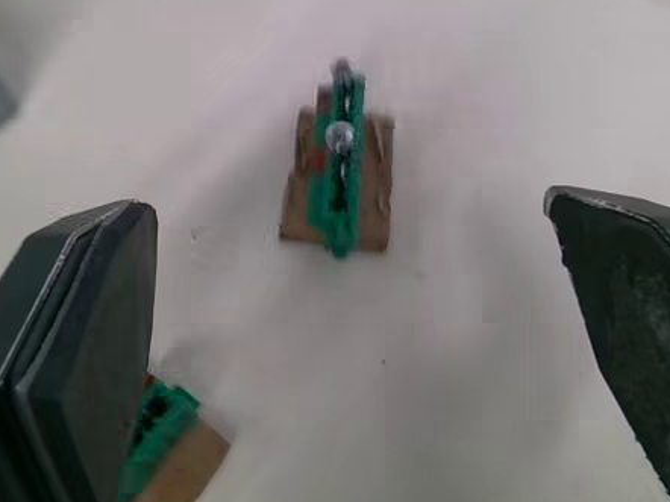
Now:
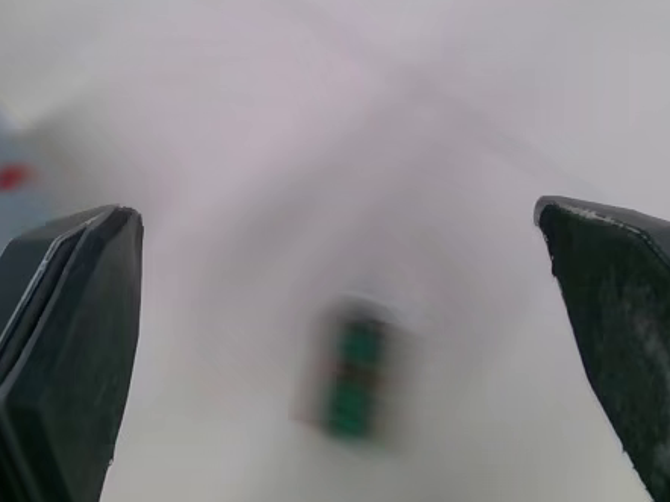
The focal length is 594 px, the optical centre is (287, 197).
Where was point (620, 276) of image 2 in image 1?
on the gripper
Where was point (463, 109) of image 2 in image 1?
out of view
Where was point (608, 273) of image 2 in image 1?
on the gripper
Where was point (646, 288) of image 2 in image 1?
on the gripper
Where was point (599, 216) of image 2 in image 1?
on the gripper
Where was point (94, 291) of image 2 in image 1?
on the gripper
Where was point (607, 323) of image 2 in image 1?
on the gripper
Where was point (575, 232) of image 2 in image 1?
on the gripper
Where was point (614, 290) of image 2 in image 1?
on the gripper
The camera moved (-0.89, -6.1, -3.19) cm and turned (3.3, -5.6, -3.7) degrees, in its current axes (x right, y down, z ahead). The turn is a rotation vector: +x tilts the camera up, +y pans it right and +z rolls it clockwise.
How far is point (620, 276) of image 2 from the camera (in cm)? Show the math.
In image 1: it moves with the camera, so can't triangulate
Estimated depth ~ 7.7 cm
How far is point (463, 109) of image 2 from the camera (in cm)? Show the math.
In image 1: out of view, so can't triangulate
Estimated depth ~ 24.7 cm
